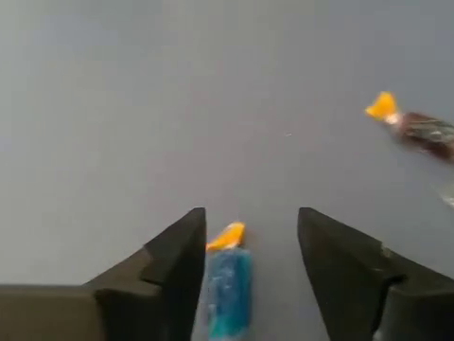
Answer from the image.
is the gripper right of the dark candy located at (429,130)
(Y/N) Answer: N.
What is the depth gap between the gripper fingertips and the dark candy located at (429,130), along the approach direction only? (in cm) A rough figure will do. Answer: 5 cm.
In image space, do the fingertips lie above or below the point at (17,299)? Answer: Above.
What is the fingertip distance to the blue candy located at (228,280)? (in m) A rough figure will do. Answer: 0.02 m.
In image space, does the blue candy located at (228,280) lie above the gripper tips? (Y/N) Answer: N.
